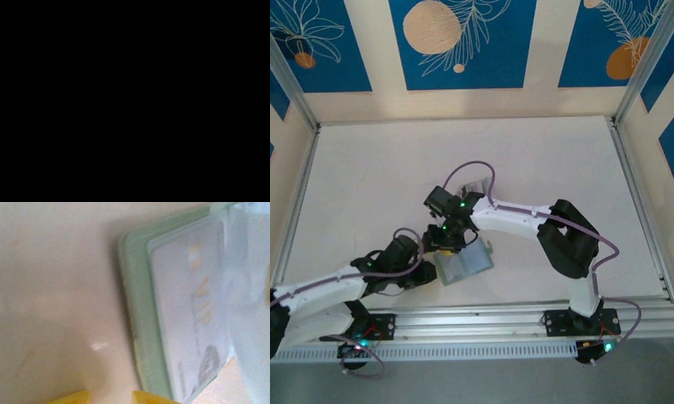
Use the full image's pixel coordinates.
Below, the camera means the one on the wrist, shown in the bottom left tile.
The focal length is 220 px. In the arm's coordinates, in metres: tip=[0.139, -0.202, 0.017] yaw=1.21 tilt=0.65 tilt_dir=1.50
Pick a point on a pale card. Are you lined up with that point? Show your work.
Pale card: pixel (188, 310)
Spot straight below the gripper: (104, 394)
Error right in the image: about 0.048 m
Error up in the image: about 0.033 m
Image right, in the arm's axes = (cos(yaw), sin(yaw)) = (cos(1.21), sin(1.21)) = (0.353, 0.936)
Image up, in the arm's axes = (-sin(yaw), cos(yaw)) = (-0.936, 0.353)
Move = error right * image right + error up * image up = 0.048 * (0.353, 0.936) + 0.033 * (-0.936, 0.353) = (-0.014, 0.057) m
Target = tip + move = (0.139, -0.202) + (-0.014, 0.057) = (0.125, -0.145) m
Distance to move = sqrt((-0.014)^2 + 0.057^2) = 0.059 m
Lined up (within 0.02 m)? 0.059 >= 0.02, so no
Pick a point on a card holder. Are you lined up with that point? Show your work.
Card holder: pixel (135, 326)
Spot straight below the gripper: (104, 394)
Error right in the image: about 0.014 m
Error up in the image: about 0.031 m
Image right, in the arm's axes = (cos(yaw), sin(yaw)) = (cos(1.21), sin(1.21)) = (0.353, 0.936)
Image up, in the arm's axes = (-sin(yaw), cos(yaw)) = (-0.936, 0.353)
Move = error right * image right + error up * image up = 0.014 * (0.353, 0.936) + 0.031 * (-0.936, 0.353) = (-0.024, 0.024) m
Target = tip + move = (0.139, -0.202) + (-0.024, 0.024) = (0.115, -0.178) m
Distance to move = sqrt((-0.024)^2 + 0.024^2) = 0.034 m
Lined up (within 0.02 m)? 0.034 >= 0.02, so no
